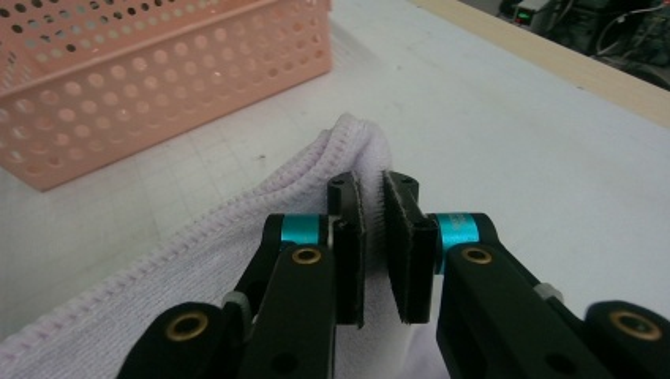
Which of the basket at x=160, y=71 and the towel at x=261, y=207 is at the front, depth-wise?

The towel.

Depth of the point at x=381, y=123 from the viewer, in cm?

About 27.5cm.

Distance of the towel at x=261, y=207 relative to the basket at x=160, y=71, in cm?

About 18.0cm.

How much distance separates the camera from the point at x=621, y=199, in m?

About 0.208m.

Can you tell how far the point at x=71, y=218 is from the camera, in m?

About 0.249m.

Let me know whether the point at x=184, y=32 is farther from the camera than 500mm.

No.

